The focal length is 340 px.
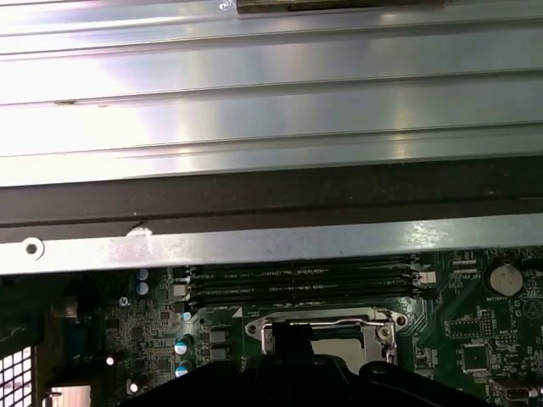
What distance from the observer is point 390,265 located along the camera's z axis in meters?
0.212

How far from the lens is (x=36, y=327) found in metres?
0.182

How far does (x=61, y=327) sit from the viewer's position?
0.200 metres

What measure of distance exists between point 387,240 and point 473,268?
0.602 feet

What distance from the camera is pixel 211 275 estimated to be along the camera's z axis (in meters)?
0.214

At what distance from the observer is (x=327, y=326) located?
20.9cm

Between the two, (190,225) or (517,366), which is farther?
(517,366)

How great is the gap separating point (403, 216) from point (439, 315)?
0.583ft

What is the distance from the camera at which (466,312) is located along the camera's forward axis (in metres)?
0.212

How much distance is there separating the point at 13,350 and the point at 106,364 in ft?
0.181

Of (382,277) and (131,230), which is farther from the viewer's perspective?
(382,277)

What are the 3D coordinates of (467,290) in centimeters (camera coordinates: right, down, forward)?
(12.6, 5.3, 21.3)

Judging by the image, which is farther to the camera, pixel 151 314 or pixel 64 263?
pixel 151 314

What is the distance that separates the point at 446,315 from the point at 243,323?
0.426 feet

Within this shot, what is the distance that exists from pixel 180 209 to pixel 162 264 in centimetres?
1.2

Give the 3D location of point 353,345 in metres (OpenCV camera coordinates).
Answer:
(0.050, 0.084, 0.204)

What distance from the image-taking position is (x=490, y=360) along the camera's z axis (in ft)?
0.688

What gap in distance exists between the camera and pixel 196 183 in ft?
0.224

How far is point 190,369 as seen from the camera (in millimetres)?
207

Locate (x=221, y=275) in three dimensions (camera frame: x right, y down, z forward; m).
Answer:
(-0.032, 0.044, 0.214)
